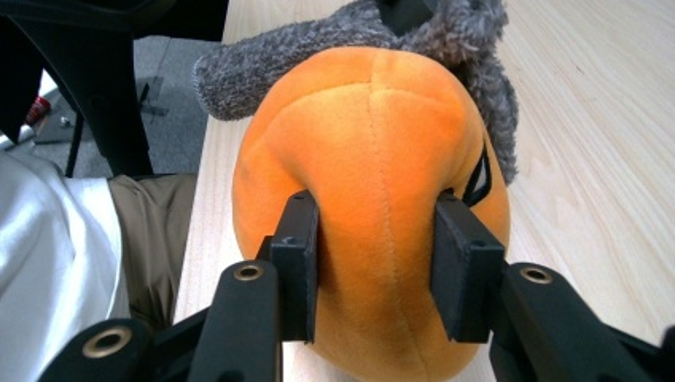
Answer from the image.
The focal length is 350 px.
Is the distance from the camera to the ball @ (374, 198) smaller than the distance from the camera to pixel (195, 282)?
Yes

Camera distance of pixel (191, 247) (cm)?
~21.3 cm

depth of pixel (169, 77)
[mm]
~1394 mm

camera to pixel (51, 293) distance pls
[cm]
~24.7 cm

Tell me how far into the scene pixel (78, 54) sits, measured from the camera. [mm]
~350 mm

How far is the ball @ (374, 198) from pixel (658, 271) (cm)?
~22.6 cm

